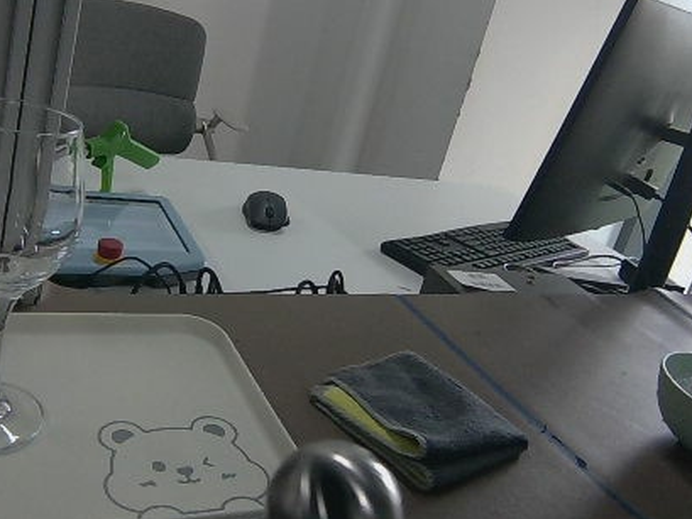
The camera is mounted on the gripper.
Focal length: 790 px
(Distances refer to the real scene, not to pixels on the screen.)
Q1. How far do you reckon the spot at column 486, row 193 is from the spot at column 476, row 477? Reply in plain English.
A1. It's about 4.1ft.

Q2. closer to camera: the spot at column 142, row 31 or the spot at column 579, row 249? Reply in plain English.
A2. It looks like the spot at column 579, row 249 is nearer.

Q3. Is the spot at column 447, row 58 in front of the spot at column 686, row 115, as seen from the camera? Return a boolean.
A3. false

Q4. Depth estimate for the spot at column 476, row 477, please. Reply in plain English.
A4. About 1.9ft from the camera.

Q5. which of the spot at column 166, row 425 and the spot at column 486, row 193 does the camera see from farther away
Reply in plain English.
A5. the spot at column 486, row 193

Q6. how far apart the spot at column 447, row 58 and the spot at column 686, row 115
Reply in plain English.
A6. Looks like 4.3ft.

